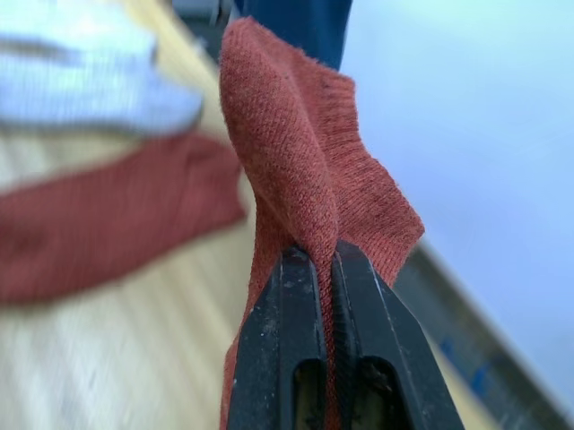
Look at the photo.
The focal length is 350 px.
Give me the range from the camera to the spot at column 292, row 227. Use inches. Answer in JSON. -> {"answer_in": 3.5}
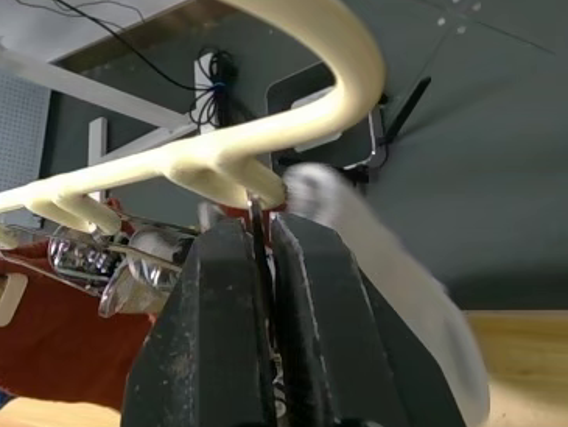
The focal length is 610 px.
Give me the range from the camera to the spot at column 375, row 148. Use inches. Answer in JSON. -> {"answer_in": 43.2}
